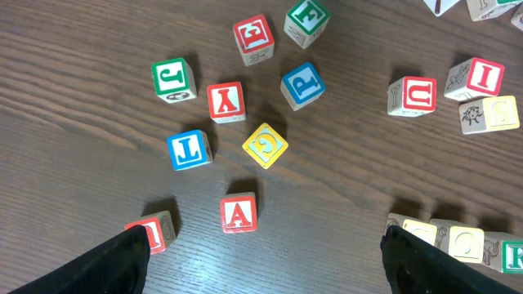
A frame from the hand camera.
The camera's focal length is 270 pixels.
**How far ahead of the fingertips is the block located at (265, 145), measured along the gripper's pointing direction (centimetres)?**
13.8 centimetres

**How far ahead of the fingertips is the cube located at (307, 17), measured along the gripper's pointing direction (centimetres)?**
19.6 centimetres

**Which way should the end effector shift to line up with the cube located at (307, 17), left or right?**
Right

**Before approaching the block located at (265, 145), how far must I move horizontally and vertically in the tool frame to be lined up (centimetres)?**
0.3 centimetres to the right; 2.9 centimetres down

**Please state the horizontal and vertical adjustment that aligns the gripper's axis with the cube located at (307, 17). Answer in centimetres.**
4.0 centimetres to the right; 7.2 centimetres up

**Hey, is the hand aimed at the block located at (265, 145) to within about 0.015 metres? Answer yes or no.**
No

